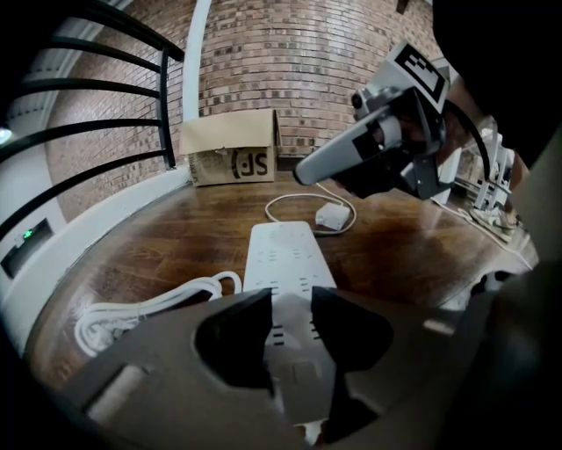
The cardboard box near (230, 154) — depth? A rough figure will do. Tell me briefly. Looks like 50 cm.
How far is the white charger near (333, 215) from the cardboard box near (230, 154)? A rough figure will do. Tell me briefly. Straight line: 49 cm.
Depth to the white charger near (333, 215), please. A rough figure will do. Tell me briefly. Close to 25 cm.
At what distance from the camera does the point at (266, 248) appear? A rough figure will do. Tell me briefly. Close to 15 cm.
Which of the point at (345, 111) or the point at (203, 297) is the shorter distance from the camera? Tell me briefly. I'd say the point at (203, 297).
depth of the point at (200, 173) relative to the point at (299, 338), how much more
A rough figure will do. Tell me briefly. It's 45 cm deeper.
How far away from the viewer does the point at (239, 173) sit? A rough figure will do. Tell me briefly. I'd estimate 55 cm.
